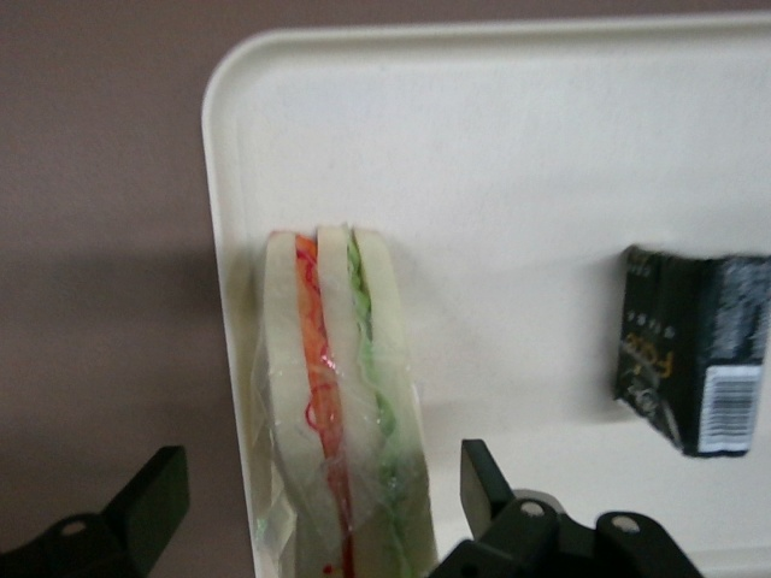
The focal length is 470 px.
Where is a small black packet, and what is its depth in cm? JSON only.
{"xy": [693, 349], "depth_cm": 16.2}
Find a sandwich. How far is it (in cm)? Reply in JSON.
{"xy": [343, 411], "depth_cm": 14.0}
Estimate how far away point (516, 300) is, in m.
0.209
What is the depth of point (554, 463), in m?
0.224
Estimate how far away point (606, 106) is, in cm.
19.6
